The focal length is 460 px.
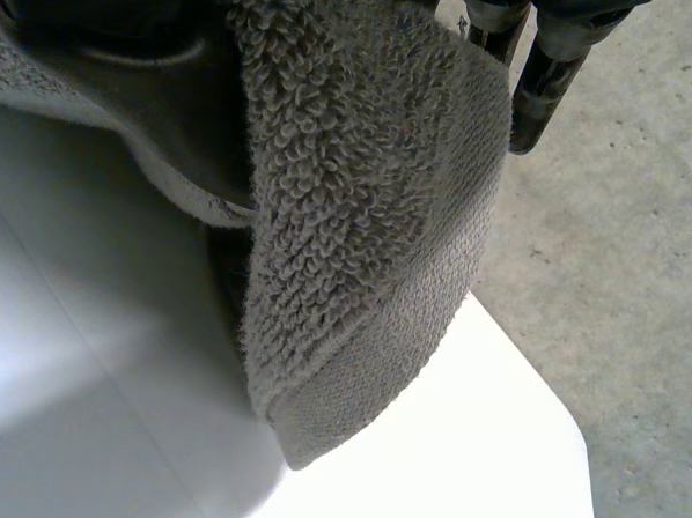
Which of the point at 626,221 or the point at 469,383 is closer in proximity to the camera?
the point at 469,383

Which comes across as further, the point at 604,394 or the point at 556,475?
the point at 604,394

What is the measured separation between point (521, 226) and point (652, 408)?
0.297 metres

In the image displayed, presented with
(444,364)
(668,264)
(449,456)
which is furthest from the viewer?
(668,264)

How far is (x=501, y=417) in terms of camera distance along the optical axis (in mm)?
480

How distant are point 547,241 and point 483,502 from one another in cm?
38.2

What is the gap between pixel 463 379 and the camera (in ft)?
1.551

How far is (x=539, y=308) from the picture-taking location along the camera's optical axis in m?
0.647

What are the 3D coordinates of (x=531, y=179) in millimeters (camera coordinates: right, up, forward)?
(251, 107, 619)

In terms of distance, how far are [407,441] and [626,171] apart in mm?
457

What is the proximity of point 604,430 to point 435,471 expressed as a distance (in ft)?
1.404

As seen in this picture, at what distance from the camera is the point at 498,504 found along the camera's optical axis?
0.374 meters

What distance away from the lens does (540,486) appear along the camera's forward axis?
1.476 feet

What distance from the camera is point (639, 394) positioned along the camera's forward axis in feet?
2.017

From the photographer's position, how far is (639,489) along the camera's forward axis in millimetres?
636

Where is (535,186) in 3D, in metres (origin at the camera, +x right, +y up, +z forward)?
(0.256, 0.098, 0.619)

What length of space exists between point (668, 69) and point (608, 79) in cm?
6.1

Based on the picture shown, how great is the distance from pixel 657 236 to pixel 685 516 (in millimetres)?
381

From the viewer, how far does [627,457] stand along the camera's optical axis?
0.635 m

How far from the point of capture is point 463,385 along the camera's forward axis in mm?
465

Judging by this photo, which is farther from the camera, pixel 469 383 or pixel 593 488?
pixel 593 488

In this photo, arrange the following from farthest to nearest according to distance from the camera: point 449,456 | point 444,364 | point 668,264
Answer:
point 668,264 > point 444,364 > point 449,456

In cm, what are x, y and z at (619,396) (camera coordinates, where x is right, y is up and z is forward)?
(37.3, -18.7, 62.5)
